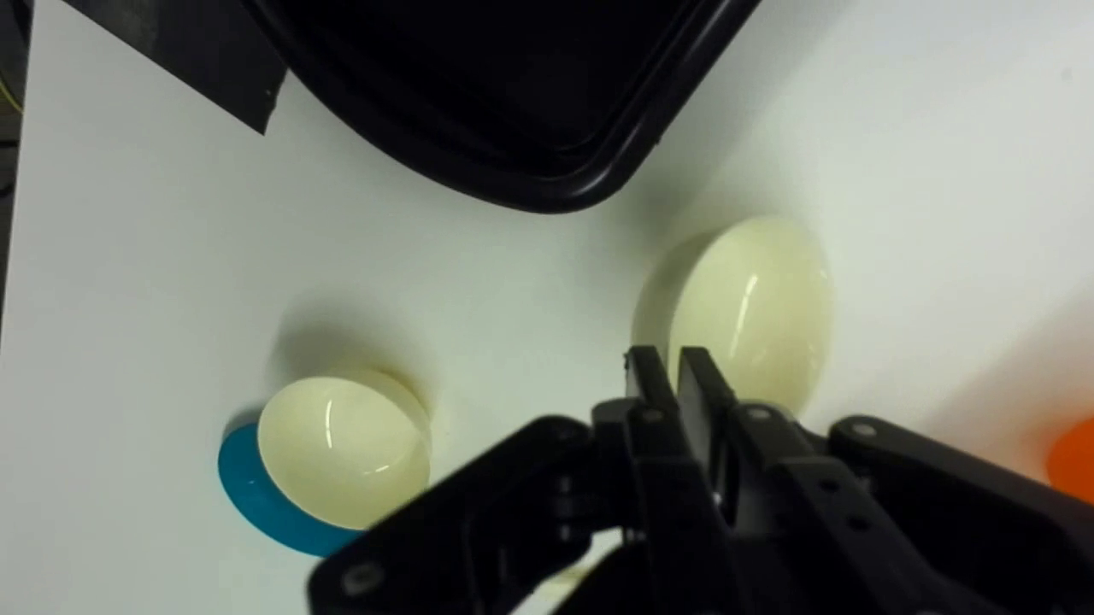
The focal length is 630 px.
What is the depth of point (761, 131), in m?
0.22
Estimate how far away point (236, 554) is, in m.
0.40
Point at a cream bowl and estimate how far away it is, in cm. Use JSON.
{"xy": [756, 298], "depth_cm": 24.1}
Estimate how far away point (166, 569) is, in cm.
43.0
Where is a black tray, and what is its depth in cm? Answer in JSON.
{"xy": [547, 193], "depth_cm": 21.5}
